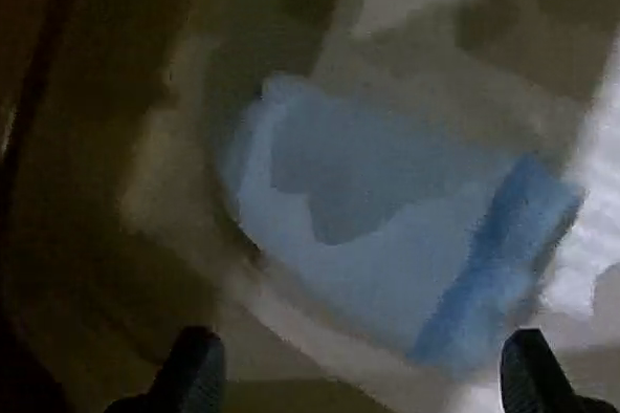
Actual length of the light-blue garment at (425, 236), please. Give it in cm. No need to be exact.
10 cm

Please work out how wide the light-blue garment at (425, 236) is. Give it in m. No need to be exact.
0.06 m

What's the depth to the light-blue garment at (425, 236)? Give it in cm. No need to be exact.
17 cm

